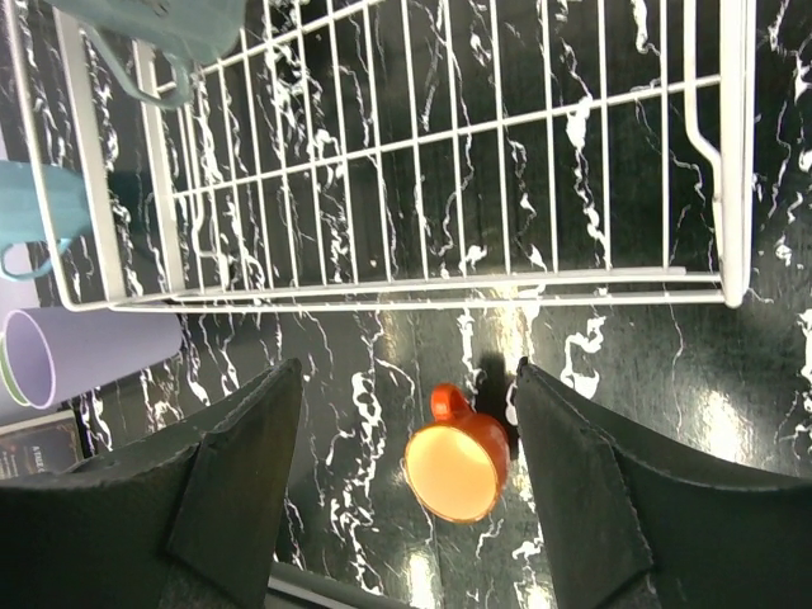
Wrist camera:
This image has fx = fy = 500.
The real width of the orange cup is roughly 2.4 inches.
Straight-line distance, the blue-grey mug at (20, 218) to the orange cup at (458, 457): 18.5 inches.
